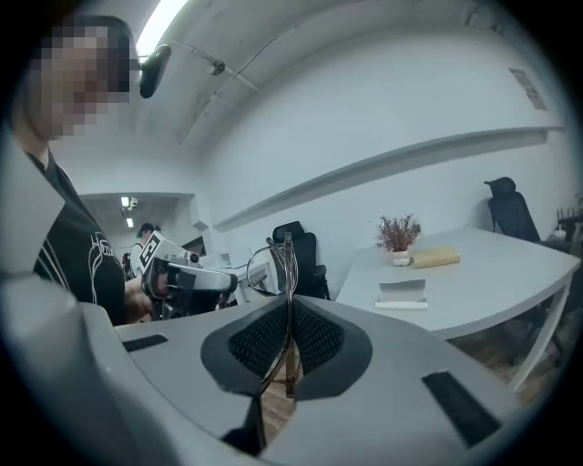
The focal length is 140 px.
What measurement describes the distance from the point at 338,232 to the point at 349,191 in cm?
39.4

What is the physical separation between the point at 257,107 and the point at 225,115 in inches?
28.45

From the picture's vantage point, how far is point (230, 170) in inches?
69.73

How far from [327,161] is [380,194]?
535 millimetres

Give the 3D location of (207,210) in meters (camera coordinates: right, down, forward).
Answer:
(-1.494, -0.361, 2.216)

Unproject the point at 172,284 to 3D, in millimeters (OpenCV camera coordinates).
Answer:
(-175, 79, 158)

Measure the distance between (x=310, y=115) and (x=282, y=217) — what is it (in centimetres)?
111.8

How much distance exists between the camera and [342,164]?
1.039 meters

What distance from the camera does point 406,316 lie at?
0.282 m

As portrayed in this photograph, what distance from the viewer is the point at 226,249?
227.5 centimetres

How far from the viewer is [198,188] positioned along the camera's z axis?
85.04 inches

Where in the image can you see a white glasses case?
(401, 294)

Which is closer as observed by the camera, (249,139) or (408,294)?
(408,294)

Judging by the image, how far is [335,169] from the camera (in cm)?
107.4

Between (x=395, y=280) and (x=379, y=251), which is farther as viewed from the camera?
(x=379, y=251)

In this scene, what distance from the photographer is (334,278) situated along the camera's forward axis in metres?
1.340

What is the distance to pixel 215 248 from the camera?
221.1cm

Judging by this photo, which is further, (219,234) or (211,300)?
(219,234)
